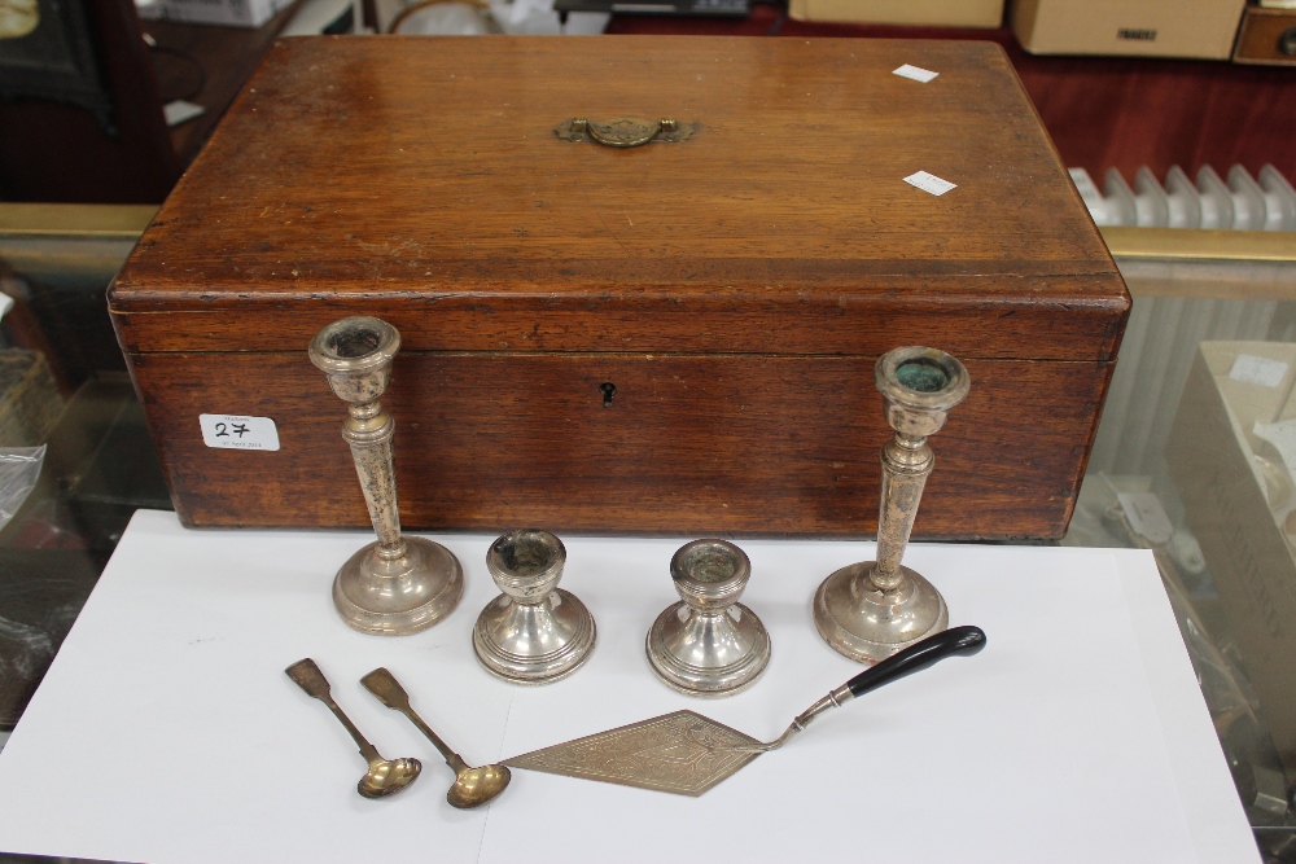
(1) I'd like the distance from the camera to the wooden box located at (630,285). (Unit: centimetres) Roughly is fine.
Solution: 74 cm.
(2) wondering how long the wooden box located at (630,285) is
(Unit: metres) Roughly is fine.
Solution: 0.45 m.
